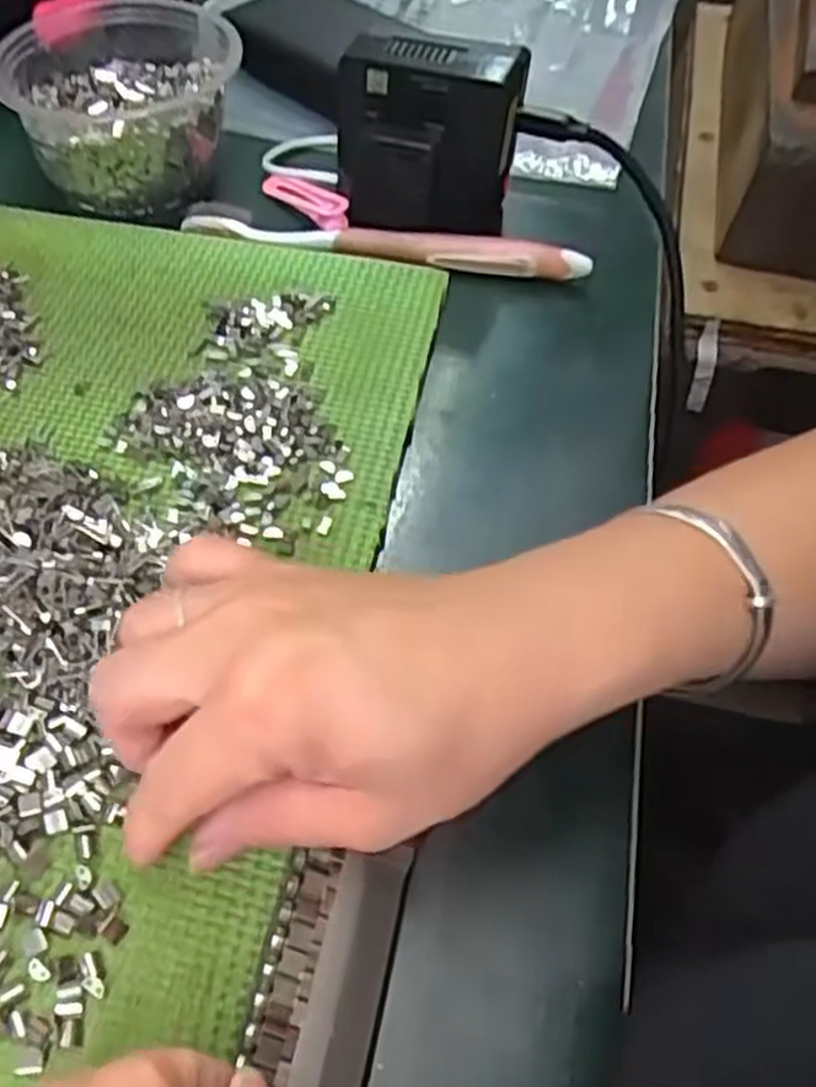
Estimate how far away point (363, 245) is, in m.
0.390
